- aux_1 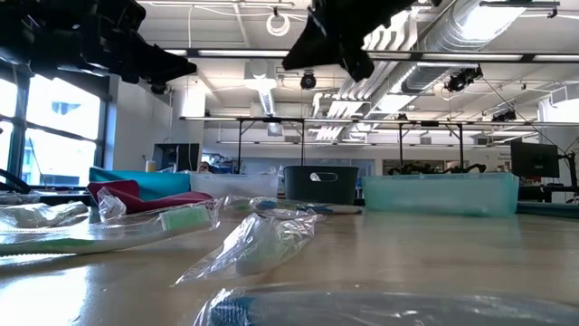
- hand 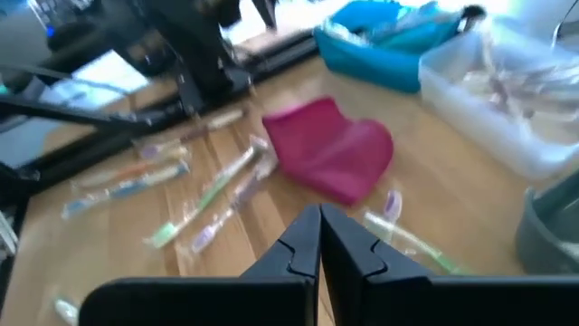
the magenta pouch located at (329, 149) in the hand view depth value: 35.9 centimetres
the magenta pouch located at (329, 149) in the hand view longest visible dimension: 17.0 centimetres
